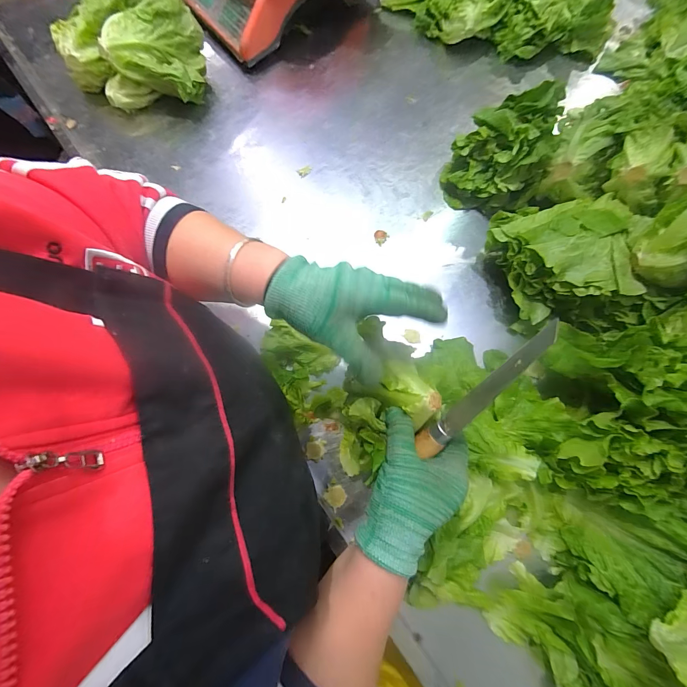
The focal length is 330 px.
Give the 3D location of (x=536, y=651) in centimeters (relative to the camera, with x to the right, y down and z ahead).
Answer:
(20.9, 33.4, 35.4)

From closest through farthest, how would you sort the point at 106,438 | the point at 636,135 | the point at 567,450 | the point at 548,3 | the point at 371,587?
the point at 106,438, the point at 371,587, the point at 567,450, the point at 636,135, the point at 548,3

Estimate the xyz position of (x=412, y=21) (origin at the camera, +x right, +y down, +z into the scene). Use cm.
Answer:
(13.8, -64.3, 65.3)

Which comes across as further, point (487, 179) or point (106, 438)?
point (487, 179)

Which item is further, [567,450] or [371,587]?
[567,450]

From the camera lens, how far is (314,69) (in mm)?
634

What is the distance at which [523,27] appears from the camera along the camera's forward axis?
579mm

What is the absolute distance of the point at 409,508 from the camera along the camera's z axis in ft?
0.799

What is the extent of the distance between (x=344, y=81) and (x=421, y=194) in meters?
0.298

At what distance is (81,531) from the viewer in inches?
5.94

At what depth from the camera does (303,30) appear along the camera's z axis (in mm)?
651

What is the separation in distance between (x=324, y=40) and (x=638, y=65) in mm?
578

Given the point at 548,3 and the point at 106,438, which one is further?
the point at 548,3

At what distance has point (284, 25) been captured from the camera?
63.0 centimetres

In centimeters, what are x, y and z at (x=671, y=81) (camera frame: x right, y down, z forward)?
(51.4, -41.1, 51.2)

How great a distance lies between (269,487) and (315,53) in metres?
0.801

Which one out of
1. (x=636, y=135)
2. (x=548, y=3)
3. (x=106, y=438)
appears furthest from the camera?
(x=548, y=3)

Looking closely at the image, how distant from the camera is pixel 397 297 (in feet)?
0.854

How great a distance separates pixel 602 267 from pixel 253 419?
0.422 meters

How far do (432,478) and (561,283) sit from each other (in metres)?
0.305

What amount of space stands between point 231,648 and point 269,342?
1.087ft

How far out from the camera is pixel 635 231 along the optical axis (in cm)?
39.5

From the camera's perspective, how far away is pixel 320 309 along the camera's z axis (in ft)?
0.835
